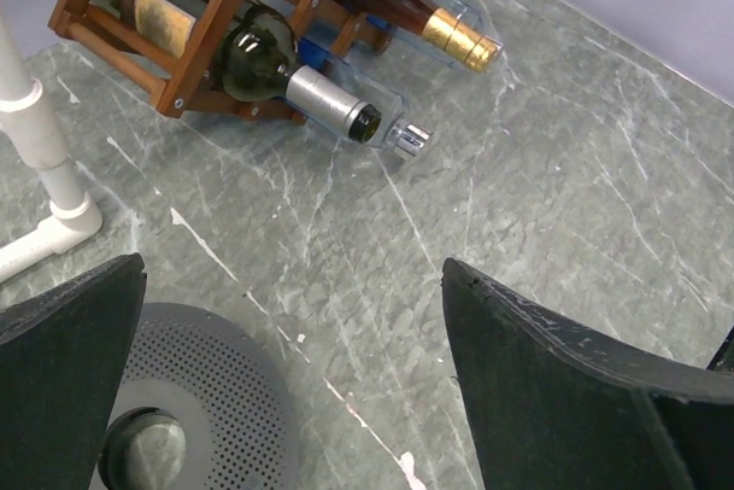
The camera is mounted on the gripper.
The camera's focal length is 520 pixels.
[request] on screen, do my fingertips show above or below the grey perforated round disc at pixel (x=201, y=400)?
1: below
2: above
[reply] 2
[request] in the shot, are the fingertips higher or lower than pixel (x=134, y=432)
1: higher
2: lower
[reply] 1
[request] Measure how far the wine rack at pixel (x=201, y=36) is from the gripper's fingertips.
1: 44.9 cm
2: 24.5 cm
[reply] 2
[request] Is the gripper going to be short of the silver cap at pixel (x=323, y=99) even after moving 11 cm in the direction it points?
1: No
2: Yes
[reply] 2
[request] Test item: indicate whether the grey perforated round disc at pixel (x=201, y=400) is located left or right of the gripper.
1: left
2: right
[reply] 1
